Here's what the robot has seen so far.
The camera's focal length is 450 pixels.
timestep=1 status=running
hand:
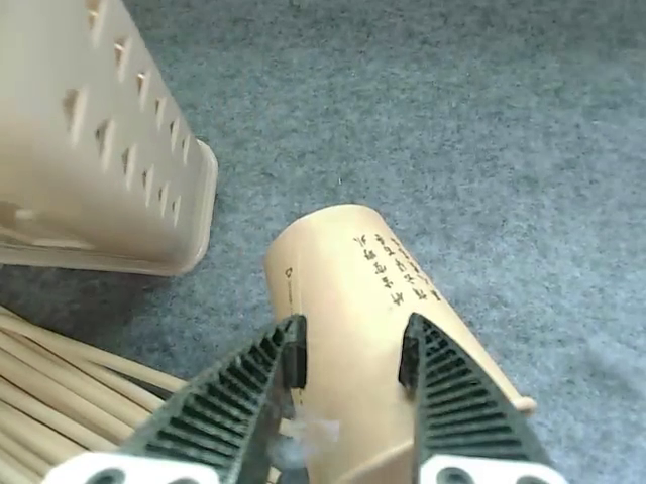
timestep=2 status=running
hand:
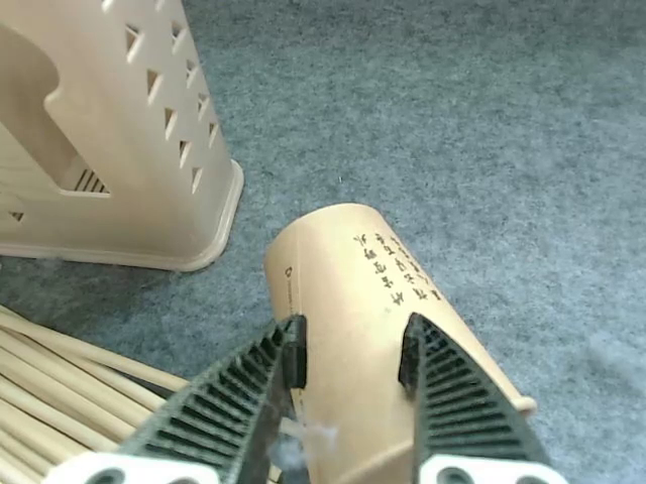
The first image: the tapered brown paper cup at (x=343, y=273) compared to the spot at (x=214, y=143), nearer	The tapered brown paper cup at (x=343, y=273).
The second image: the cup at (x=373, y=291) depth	14.2cm.
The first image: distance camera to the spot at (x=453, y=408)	9.1cm.
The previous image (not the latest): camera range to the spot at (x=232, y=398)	9.1cm.
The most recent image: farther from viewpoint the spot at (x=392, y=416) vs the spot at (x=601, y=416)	The spot at (x=601, y=416).
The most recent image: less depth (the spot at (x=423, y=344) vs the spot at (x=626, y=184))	The spot at (x=423, y=344).
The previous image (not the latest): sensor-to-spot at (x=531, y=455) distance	7.8cm.
